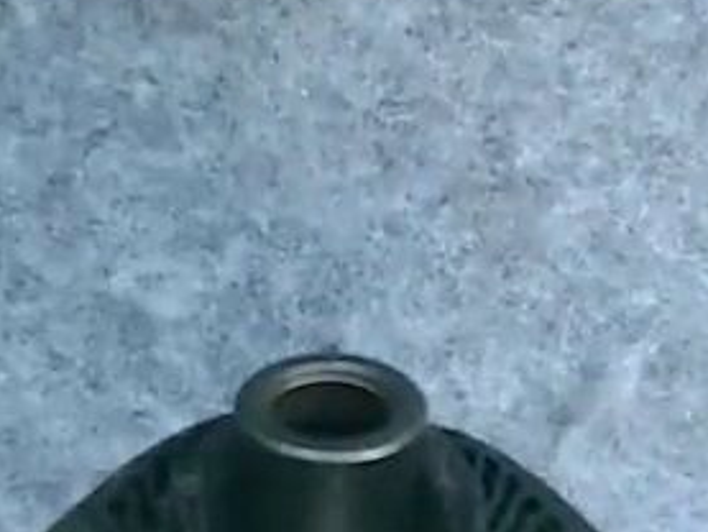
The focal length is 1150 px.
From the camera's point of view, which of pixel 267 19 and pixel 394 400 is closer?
pixel 394 400

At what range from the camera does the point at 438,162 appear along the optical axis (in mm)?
151

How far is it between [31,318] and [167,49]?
0.130ft

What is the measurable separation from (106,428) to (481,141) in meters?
0.062

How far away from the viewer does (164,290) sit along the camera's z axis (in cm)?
15.5

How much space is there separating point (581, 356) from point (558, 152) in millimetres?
27

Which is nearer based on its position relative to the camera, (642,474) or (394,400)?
(394,400)

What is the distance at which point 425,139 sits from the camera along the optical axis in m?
0.151

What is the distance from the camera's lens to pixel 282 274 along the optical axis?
0.153 m

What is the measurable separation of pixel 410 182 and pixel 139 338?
41mm

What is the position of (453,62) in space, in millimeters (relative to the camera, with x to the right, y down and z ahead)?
(13, -27, 151)

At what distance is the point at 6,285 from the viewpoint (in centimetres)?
15.8

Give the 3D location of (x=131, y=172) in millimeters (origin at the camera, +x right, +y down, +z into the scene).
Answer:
(-29, -12, 156)

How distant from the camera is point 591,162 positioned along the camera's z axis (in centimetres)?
14.8

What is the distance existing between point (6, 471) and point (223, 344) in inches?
1.29

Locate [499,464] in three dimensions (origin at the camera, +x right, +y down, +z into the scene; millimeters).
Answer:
(15, 20, 117)

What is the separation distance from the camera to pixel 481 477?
11.5cm

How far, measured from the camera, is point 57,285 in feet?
0.515

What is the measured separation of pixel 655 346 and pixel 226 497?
61mm

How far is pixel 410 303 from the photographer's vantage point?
0.151 m
